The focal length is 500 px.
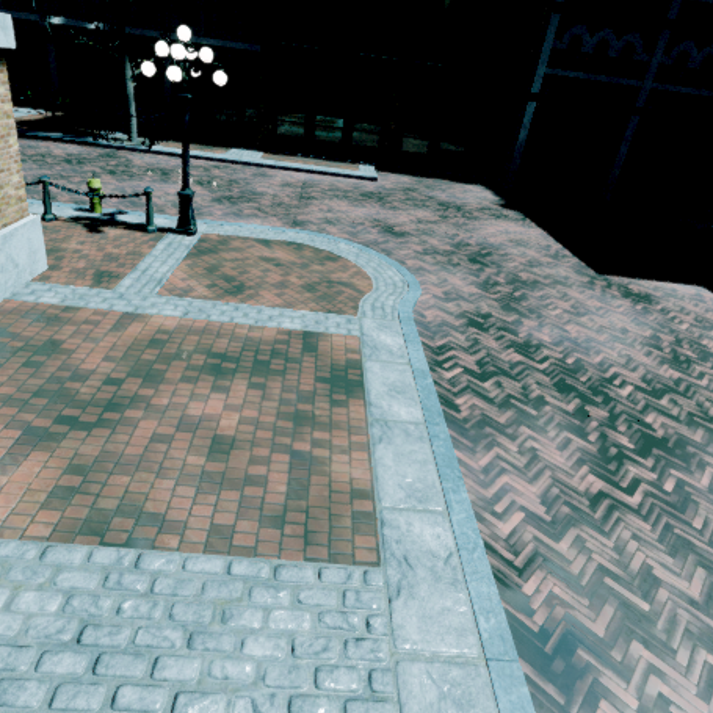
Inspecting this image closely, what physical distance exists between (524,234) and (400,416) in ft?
33.1

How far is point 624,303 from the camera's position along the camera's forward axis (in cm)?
1031

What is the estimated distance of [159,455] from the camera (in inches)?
187

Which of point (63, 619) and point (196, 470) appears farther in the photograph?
point (196, 470)

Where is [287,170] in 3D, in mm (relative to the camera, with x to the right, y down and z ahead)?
(-2452, -6679, 17217)

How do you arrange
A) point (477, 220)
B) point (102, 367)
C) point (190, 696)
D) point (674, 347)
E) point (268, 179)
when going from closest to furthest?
point (190, 696)
point (102, 367)
point (674, 347)
point (477, 220)
point (268, 179)

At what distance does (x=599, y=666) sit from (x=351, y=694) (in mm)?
1855

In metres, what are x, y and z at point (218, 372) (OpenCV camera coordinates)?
(-1.67, 0.16, 6.03)

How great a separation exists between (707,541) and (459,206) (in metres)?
12.8

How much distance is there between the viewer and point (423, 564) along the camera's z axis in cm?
416

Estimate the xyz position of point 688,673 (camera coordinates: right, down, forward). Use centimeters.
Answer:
(239, 226, 392)

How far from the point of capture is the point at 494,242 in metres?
12.9

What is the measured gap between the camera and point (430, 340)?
7.74 meters

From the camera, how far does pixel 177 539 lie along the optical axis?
403 cm

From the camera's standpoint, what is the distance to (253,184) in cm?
1489

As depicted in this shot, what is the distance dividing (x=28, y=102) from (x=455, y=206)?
19.5m

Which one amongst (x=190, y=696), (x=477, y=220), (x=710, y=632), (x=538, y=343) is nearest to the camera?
(x=190, y=696)

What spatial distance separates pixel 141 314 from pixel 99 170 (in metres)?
9.59

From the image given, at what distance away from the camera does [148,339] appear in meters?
6.41

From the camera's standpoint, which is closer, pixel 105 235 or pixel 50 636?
pixel 50 636

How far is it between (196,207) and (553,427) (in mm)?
9713

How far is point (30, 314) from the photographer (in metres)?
6.54

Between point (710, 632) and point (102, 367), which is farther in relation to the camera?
point (102, 367)
